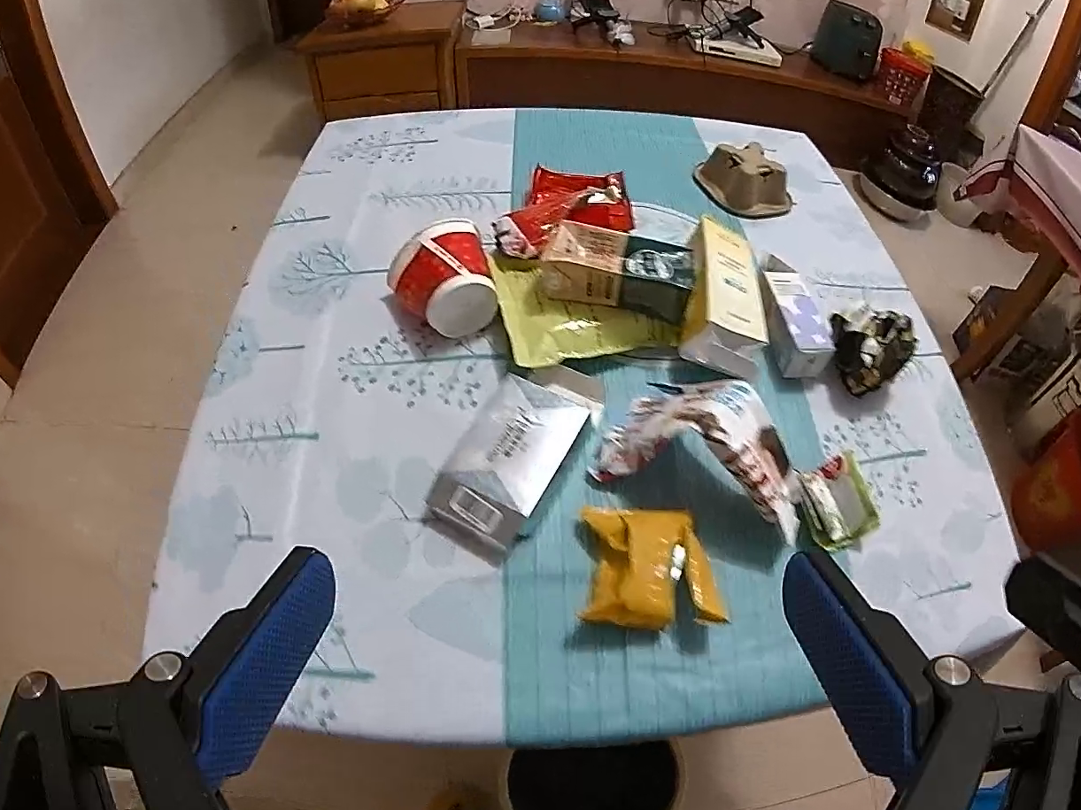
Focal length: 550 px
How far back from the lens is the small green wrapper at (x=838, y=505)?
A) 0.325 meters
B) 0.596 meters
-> A
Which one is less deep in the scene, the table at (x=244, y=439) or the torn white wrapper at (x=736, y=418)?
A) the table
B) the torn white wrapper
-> B
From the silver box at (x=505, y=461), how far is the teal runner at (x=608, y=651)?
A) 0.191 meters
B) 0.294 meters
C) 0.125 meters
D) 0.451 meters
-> C
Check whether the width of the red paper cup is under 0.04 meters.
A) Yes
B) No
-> B
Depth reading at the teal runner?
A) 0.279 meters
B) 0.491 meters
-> A
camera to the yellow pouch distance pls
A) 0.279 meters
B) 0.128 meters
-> A
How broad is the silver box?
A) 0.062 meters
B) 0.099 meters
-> A
